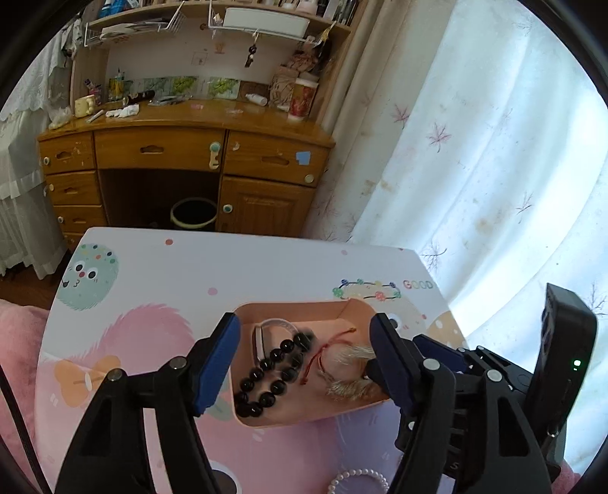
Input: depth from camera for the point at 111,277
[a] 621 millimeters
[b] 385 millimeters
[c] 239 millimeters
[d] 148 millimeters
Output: [c] 239 millimeters
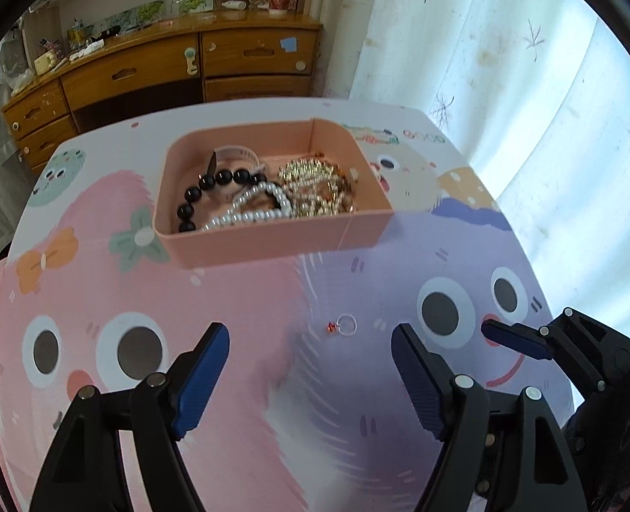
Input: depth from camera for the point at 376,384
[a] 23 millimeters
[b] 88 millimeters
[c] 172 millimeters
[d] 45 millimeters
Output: [c] 172 millimeters
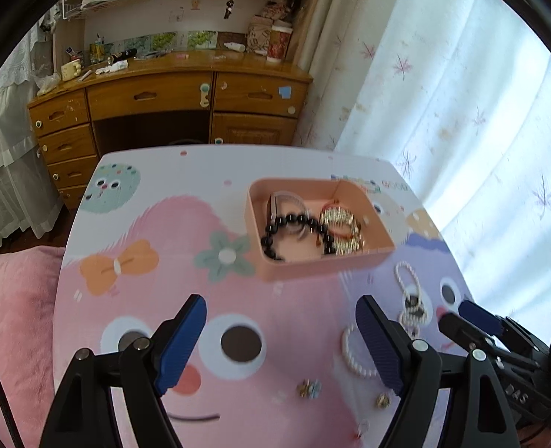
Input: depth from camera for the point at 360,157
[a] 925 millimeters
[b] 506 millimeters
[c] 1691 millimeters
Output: [b] 506 millimeters
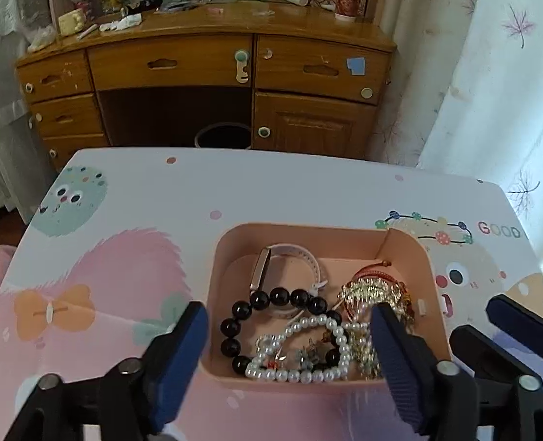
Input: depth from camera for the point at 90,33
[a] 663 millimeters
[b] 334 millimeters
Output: [a] 663 millimeters
